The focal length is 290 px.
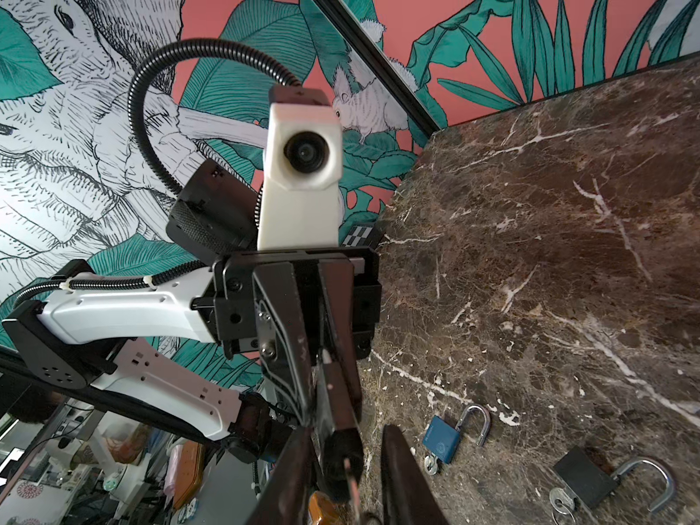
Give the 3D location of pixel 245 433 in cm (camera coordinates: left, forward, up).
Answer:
(16.7, 45.5, -25.5)

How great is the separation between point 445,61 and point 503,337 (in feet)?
1.888

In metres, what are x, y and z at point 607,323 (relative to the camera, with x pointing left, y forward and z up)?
(-0.248, 0.288, -0.055)

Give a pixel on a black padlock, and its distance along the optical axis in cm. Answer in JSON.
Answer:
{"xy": [585, 481], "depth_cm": 23.1}

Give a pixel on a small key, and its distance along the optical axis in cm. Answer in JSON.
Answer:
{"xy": [353, 487], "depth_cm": 9.3}

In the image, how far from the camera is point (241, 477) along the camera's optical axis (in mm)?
618

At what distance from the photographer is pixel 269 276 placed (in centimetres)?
14.9

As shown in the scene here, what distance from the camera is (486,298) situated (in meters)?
0.407

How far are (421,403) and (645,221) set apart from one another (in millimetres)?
311

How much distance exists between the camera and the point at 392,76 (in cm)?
78.8

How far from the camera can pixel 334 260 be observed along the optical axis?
0.541 ft

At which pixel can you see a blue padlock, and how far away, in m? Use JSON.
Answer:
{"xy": [441, 439], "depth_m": 0.333}

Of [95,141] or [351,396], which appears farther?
[95,141]

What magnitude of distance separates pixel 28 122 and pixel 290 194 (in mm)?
735

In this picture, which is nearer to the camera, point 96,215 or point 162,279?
point 162,279

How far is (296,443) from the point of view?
78mm

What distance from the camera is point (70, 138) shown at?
580 mm

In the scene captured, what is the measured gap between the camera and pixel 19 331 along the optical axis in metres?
0.282

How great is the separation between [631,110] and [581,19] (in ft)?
0.522
